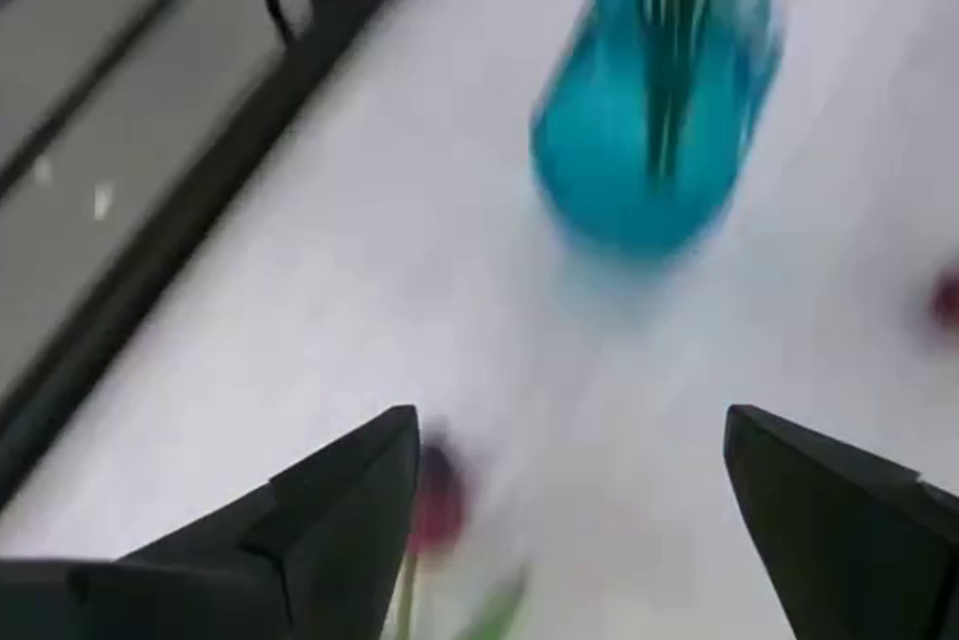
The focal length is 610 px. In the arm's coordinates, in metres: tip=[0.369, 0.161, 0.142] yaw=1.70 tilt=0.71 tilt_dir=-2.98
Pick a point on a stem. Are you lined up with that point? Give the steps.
Stem: at (407, 618)
Where the gripper would land if it went straight down: (555, 512)
Error right in the picture ≈ -0.059 m
Error up in the picture ≈ -0.040 m
Picture right, in the arm's axes = (cos(yaw), sin(yaw)) = (cos(1.70), sin(1.70)) = (-0.129, 0.992)
Picture up, in the arm's axes = (-sin(yaw), cos(yaw)) = (-0.992, -0.129)
Move = error right × picture right + error up × picture up = -0.059 × (-0.129, 0.992) + (-0.040) × (-0.992, -0.129) = (0.047, -0.053) m
Goal = tip + move = (0.369, 0.161) + (0.047, -0.053) = (0.416, 0.108) m
Distance to move = √(0.047² + (-0.053)²) = 0.071 m
Lined up (within 0.02 m)? 0.071 ≥ 0.02, so no
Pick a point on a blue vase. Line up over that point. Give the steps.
Blue vase: at (648, 114)
Where the gripper would land if it went straight down: (555, 512)
Error right in the picture ≈ 0.027 m
Error up in the picture ≈ 0.101 m
Picture right, in the arm's axes = (cos(yaw), sin(yaw)) = (cos(1.70), sin(1.70)) = (-0.129, 0.992)
Picture up, in the arm's axes = (-sin(yaw), cos(yaw)) = (-0.992, -0.129)
Move = error right × picture right + error up × picture up = 0.027 × (-0.129, 0.992) + 0.101 × (-0.992, -0.129) = (-0.104, 0.014) m
Goal = tip + move = (0.369, 0.161) + (-0.104, 0.014) = (0.265, 0.175) m
Distance to move = √((-0.104)² + 0.014²) = 0.105 m
Already lined up (within 0.02 m)? 0.105 ≥ 0.02, so no
